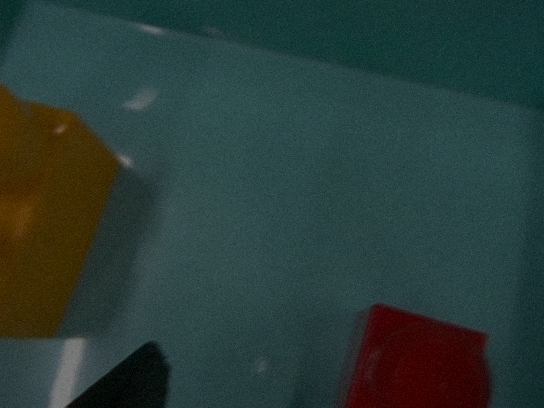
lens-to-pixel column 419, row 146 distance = 177 mm
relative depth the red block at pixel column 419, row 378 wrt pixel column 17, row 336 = -39 mm
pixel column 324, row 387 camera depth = 160 mm
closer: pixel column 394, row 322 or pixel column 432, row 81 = pixel column 394, row 322
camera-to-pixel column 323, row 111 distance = 182 mm
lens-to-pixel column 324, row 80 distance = 184 mm
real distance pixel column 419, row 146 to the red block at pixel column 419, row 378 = 92 mm
